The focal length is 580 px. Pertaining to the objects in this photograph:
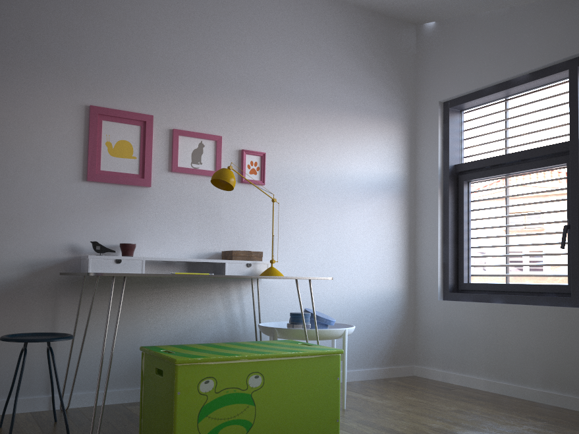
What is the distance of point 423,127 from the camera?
4660mm

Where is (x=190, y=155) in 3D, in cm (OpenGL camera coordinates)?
(-62, 39, -371)

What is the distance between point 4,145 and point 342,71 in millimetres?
2385

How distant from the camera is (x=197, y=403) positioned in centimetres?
230

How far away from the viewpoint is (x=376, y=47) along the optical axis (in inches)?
181

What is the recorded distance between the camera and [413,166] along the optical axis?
4.69 meters

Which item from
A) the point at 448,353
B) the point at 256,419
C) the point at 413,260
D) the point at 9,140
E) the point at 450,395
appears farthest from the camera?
the point at 413,260

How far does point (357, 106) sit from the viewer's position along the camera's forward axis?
14.6 feet

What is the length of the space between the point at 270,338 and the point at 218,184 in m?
1.04

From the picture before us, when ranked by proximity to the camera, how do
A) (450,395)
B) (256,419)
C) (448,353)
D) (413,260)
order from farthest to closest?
(413,260) → (448,353) → (450,395) → (256,419)

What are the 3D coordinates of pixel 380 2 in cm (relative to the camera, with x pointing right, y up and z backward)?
(67, 157, -435)

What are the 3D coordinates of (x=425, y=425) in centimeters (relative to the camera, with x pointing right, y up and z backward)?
(70, -107, -294)

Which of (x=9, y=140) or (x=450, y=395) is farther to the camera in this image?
(x=450, y=395)

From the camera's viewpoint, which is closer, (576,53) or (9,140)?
(9,140)

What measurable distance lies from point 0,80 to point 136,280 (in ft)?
4.32

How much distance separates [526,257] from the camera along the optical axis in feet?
12.9

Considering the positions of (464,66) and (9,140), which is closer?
(9,140)

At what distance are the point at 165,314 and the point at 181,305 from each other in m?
0.12

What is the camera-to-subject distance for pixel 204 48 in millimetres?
3834

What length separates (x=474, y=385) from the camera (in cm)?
400

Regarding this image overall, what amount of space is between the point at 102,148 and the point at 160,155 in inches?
13.8

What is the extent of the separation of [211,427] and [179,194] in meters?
1.71

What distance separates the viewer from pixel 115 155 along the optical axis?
3471mm
